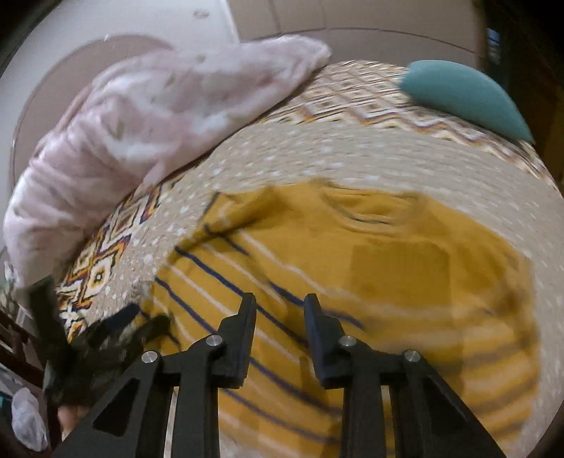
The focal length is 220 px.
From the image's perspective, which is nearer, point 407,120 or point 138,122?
point 138,122

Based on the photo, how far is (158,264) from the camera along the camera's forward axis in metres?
0.26

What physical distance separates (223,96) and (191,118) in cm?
9.7

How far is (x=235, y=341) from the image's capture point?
7.9cm

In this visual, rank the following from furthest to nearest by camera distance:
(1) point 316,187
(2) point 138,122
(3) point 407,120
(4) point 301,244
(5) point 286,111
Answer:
(5) point 286,111
(3) point 407,120
(2) point 138,122
(1) point 316,187
(4) point 301,244

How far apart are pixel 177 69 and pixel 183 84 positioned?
4.8 cm

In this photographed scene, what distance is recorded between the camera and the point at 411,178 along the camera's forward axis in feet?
0.84

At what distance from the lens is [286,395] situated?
0.14 meters

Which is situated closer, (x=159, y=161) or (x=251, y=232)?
(x=251, y=232)

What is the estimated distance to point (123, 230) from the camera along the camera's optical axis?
1.122 feet

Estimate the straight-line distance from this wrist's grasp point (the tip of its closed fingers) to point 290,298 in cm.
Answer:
6.2

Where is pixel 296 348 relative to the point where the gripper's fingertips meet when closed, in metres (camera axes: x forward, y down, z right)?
(0.034, 0.052, 0.014)

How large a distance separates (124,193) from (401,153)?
1.914 feet

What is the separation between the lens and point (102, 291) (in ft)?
0.85

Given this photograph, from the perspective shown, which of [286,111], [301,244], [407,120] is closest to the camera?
[301,244]

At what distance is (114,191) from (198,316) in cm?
40.2

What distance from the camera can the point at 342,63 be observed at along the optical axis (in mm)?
795

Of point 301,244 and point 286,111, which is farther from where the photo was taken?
point 286,111

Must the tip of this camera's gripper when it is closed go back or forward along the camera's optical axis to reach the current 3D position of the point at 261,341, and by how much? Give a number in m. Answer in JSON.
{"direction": "forward", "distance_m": 0.043}

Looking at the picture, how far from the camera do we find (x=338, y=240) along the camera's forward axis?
21.7cm

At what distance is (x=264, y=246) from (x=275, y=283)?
46mm

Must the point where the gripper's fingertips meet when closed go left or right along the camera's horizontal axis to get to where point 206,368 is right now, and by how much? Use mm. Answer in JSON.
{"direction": "left", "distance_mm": 25}

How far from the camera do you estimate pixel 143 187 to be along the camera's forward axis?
42.3cm

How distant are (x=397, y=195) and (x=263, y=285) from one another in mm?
181

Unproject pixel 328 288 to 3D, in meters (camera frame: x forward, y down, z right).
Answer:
(0.184, 0.041, 0.044)

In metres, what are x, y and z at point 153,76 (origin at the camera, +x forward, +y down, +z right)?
(0.302, -0.353, -0.267)

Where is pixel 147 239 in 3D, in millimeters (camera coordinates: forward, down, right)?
(298, -3, -206)
